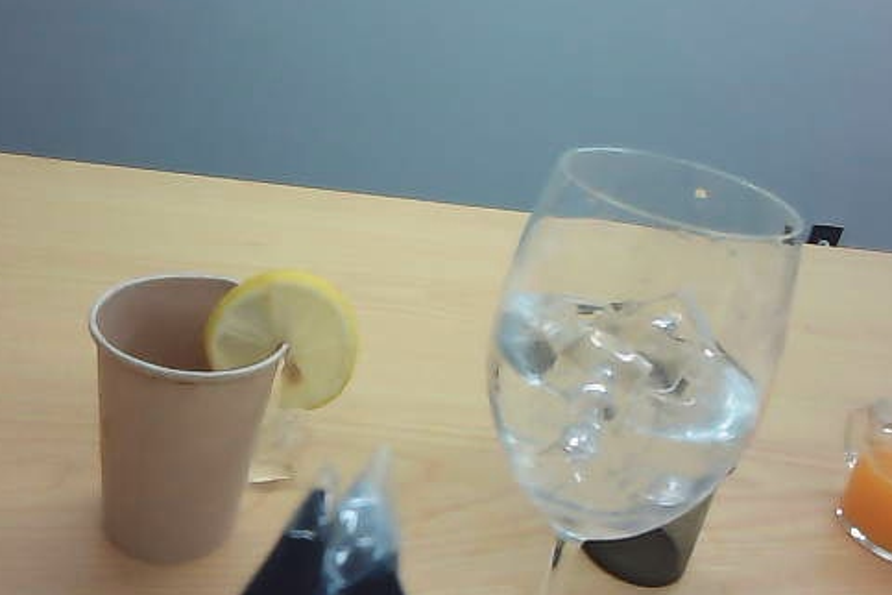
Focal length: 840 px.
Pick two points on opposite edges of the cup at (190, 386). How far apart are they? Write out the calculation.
Physical span ≈ 11.2 cm
Endpoints: (182, 273), (202, 555)
Span in the image = √((202 - 182)² + (555 - 273)²) = 283 px
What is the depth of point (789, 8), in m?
1.88
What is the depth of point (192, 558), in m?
0.33
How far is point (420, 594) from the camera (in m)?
0.34
